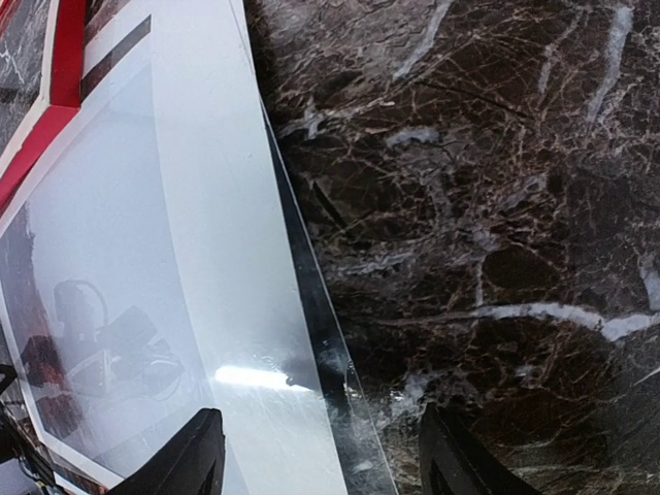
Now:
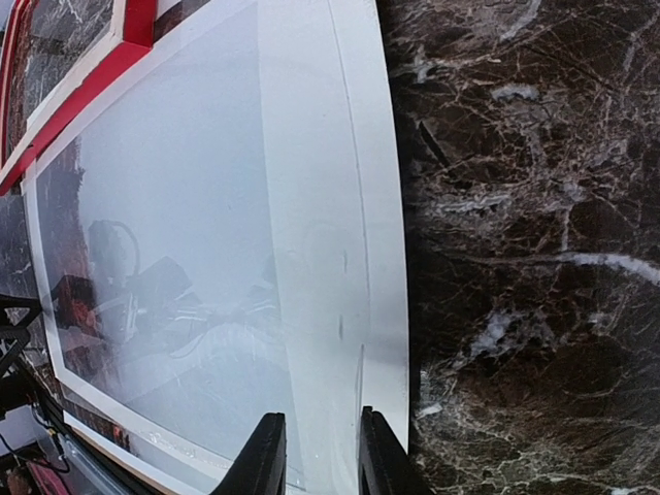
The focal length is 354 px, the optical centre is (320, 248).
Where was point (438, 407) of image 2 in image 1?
[369, 464]
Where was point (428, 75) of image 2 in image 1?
[319, 129]
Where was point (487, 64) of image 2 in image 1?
[379, 109]
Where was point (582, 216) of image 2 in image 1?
[497, 266]
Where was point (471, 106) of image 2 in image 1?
[365, 159]
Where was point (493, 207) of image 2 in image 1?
[396, 267]
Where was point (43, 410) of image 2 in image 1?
[30, 464]
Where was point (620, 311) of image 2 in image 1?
[552, 362]
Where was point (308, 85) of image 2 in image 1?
[205, 152]
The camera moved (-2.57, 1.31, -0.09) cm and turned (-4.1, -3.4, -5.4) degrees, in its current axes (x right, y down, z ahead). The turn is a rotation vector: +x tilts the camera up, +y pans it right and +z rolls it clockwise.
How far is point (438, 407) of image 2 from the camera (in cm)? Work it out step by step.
In image 1: (369, 464)
Lens distortion: too large to triangulate
Estimated depth: about 11.5 cm
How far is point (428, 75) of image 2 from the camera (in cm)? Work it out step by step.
In image 1: (319, 129)
Lens distortion: too large to triangulate
Estimated depth: about 10.2 cm
